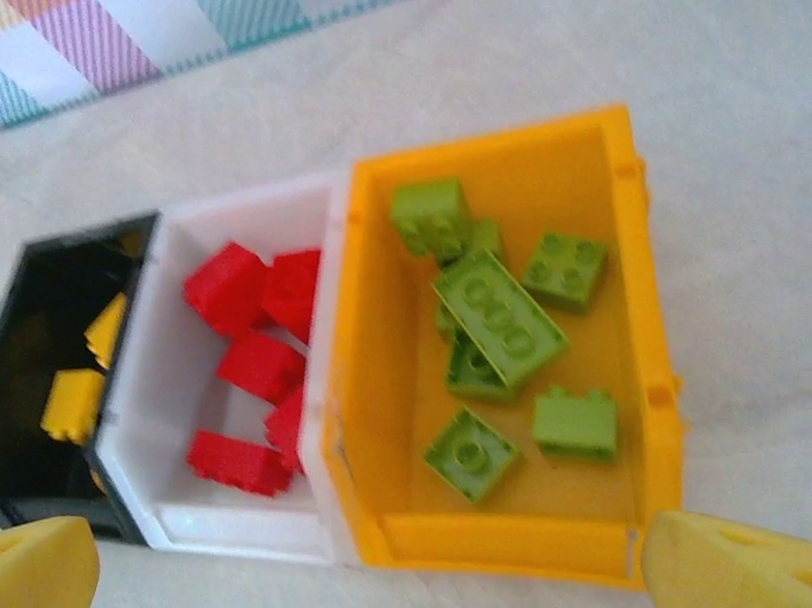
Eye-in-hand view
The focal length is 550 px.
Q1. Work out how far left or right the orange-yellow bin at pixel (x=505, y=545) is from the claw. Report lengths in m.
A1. Approximately 0.052 metres right.

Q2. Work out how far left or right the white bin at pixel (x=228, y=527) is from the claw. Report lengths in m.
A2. Approximately 0.063 metres left.

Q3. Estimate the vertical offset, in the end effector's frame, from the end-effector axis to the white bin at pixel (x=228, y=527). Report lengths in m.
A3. You'd move 0.120 metres down.

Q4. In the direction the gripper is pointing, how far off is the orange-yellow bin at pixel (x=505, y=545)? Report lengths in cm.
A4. Estimated 7.9 centimetres.

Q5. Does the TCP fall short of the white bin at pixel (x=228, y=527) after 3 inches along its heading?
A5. yes

